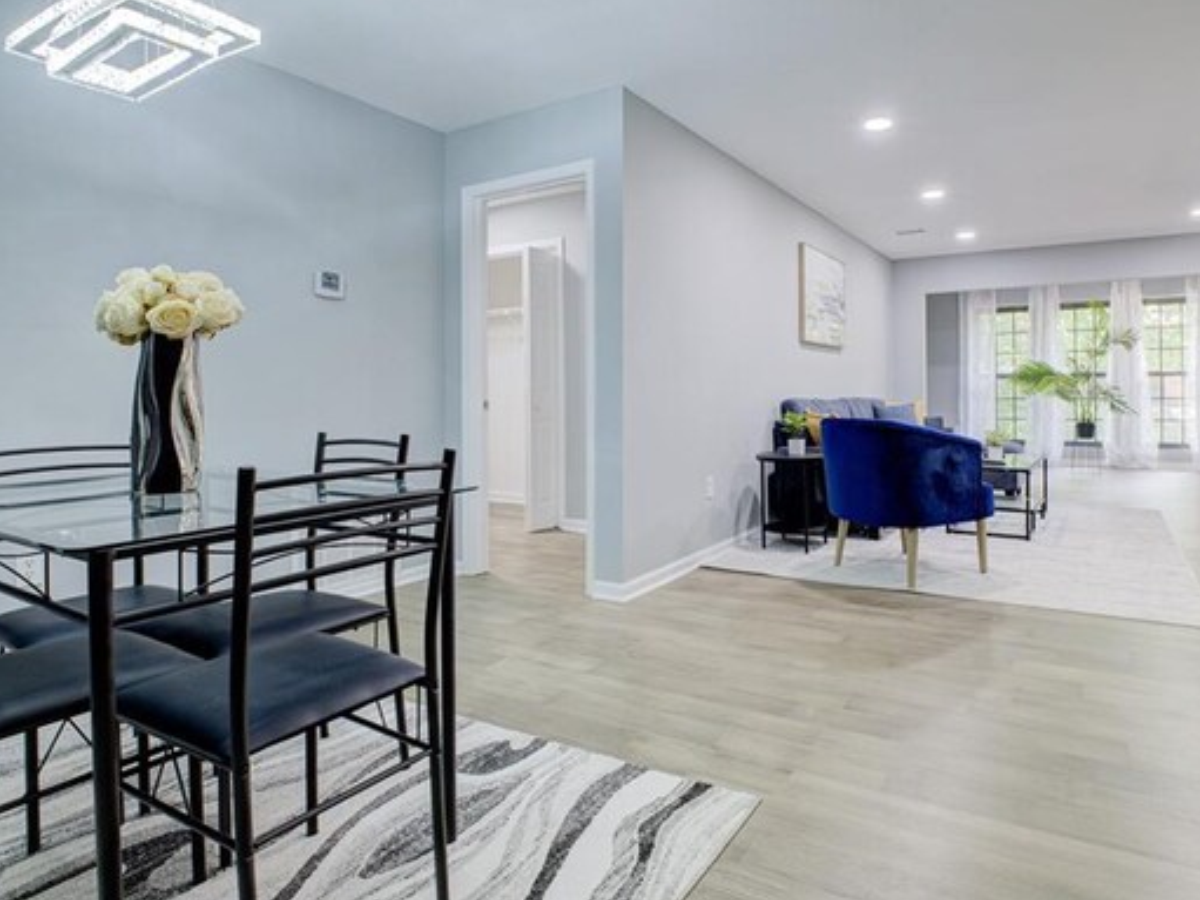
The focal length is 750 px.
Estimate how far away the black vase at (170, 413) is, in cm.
180.8
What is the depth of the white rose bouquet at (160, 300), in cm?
179.5
